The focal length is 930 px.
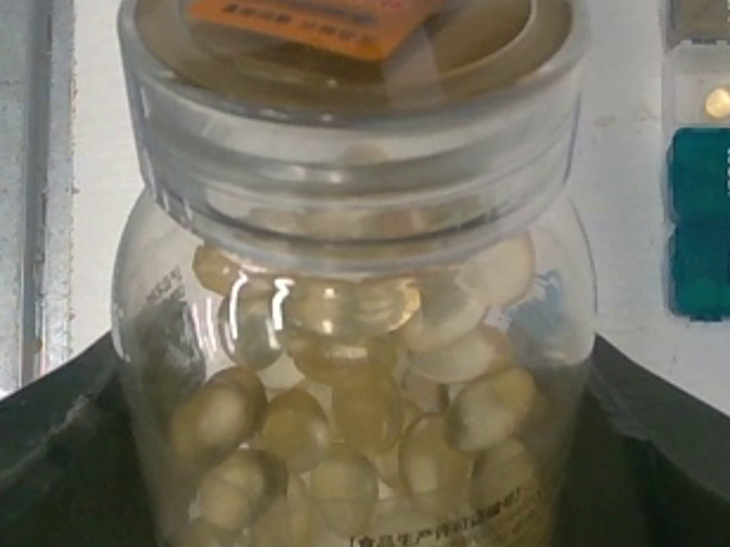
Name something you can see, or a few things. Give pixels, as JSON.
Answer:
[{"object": "clear bottle", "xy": [354, 171]}]

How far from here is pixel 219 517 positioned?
0.296 ft

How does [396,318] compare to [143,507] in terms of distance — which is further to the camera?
[143,507]

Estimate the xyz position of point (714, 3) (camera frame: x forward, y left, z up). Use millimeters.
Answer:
(281, -109, 84)

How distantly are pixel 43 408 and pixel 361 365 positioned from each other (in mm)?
38

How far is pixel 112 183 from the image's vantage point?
1.076ft

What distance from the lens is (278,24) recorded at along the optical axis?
0.071 metres

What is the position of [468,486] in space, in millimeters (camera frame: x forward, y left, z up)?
(88, -10, -20)

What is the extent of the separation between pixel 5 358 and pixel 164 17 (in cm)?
28.5

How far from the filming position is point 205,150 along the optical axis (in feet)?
0.225

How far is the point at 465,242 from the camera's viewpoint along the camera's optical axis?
7.3 cm

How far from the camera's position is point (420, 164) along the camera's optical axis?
6.7cm

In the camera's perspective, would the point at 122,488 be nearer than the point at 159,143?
No

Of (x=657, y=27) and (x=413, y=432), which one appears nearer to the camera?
(x=413, y=432)

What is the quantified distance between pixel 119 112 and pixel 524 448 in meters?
0.273

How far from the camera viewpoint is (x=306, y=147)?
0.216ft

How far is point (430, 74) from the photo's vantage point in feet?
0.217
